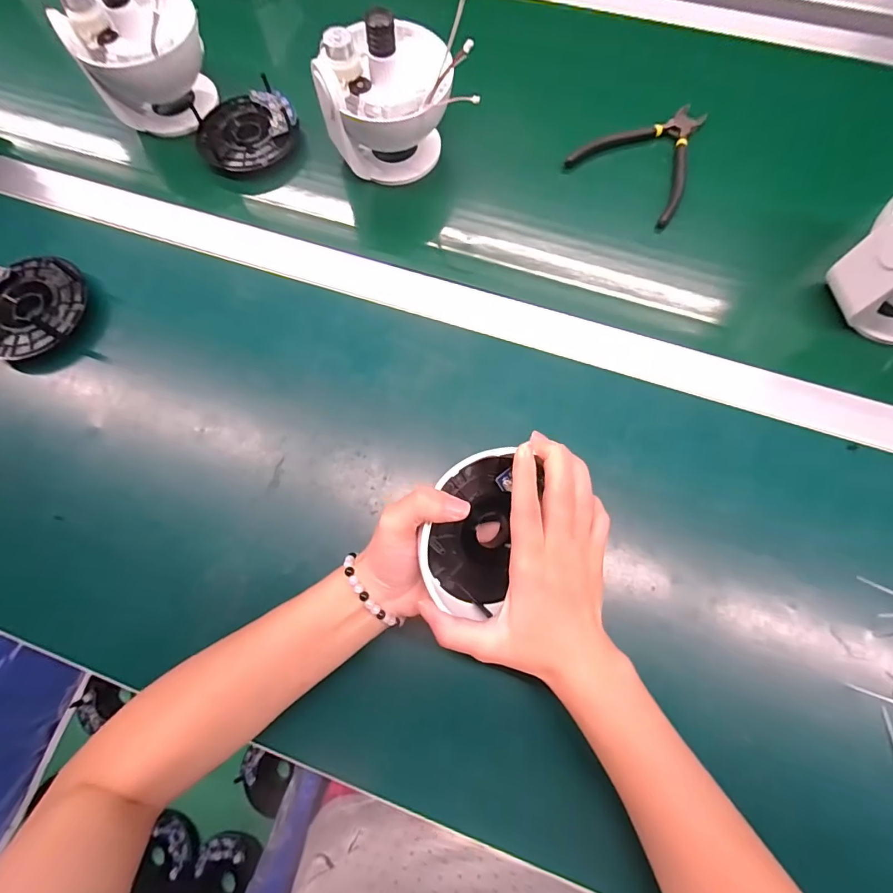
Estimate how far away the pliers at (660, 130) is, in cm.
43.9
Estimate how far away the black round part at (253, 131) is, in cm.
44.6
